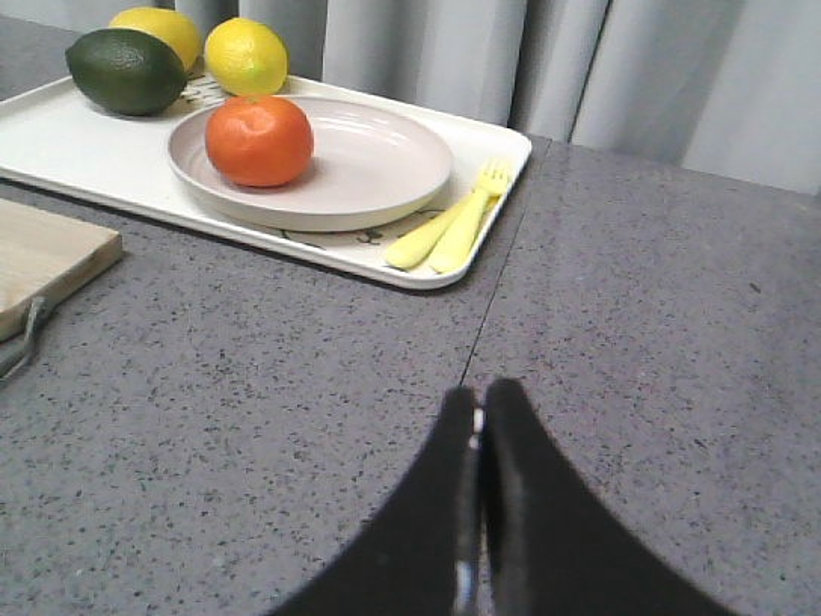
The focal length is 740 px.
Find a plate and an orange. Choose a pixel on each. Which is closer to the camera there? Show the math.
Plate: at (381, 163), depth ≈ 59.2 cm
Orange: at (260, 141), depth ≈ 49.3 cm
Depths: 49.3 < 59.2
Closer: orange
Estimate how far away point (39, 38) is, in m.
0.748
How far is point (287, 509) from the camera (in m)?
0.298
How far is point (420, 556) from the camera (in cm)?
7.0
